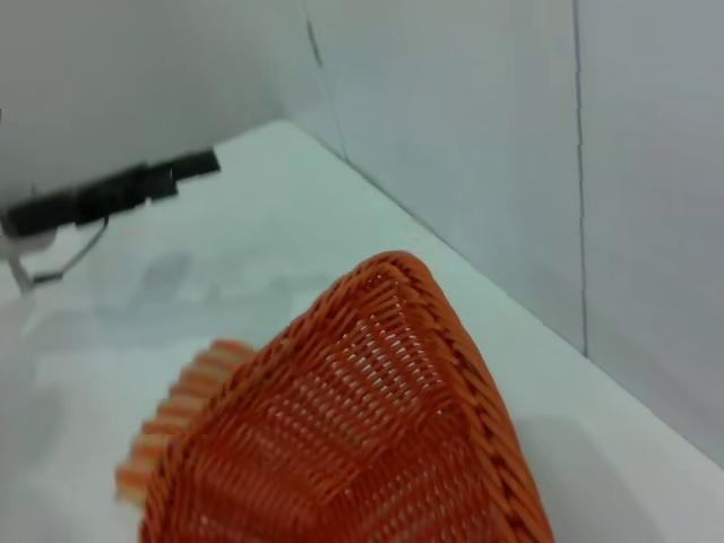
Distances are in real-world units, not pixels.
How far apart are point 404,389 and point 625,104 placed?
225 mm

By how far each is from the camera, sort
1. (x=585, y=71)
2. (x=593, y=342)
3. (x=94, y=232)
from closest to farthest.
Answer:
(x=585, y=71), (x=593, y=342), (x=94, y=232)

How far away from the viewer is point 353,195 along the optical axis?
2.506 ft

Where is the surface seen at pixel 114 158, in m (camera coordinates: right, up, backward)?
(-0.349, 0.157, -0.945)

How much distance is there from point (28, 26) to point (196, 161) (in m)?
0.416

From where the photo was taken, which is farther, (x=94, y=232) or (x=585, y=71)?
(x=94, y=232)

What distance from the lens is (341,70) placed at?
0.671 meters

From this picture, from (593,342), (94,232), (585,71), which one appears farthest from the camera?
(94,232)

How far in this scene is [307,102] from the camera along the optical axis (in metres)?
0.827

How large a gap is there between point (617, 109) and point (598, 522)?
244 mm

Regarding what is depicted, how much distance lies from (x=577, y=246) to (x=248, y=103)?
65.0cm

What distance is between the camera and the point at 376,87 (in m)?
0.616

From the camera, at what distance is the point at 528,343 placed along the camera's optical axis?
1.760 feet

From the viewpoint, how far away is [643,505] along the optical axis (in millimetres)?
420

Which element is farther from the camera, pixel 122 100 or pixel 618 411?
pixel 122 100

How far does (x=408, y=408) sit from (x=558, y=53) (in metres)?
0.241

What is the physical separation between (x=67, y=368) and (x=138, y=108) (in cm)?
41.6

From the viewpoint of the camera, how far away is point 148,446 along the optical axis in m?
0.525

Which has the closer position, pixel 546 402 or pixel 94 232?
pixel 546 402

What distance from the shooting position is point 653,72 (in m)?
0.309

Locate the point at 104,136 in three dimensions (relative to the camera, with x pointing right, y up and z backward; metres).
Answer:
(-0.354, 0.183, -0.922)

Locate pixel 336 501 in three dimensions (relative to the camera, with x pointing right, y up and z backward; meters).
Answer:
(-0.022, -0.154, -0.464)

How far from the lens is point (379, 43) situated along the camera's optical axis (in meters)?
0.560
